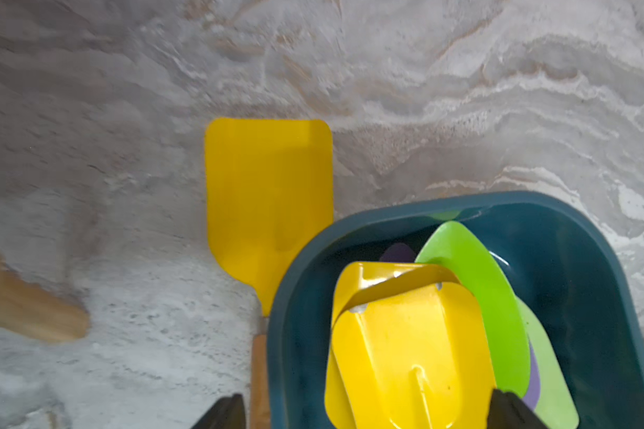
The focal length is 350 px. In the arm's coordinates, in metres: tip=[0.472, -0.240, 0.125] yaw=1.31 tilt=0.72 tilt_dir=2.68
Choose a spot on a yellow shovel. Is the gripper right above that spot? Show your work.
Yellow shovel: pixel (411, 366)
Where the gripper would land: (344, 369)
Error right in the image ≈ 0.027 m
Error up in the image ≈ 0.001 m
Image right, in the arm's axes = (cos(yaw), sin(yaw)) = (cos(1.31), sin(1.31)) = (0.258, 0.966)
Image up, in the arm's axes = (-sin(yaw), cos(yaw)) = (-0.966, 0.258)
Move = error right × image right + error up × image up = 0.027 × (0.258, 0.966) + 0.001 × (-0.966, 0.258) = (0.006, 0.026) m
New position = tip + move = (0.472, -0.240) + (0.006, 0.026) = (0.478, -0.214) m
Length of the move = √(0.006² + 0.026²) = 0.027 m
Lined up (within 0.02 m)? 0.027 ≥ 0.02, so no
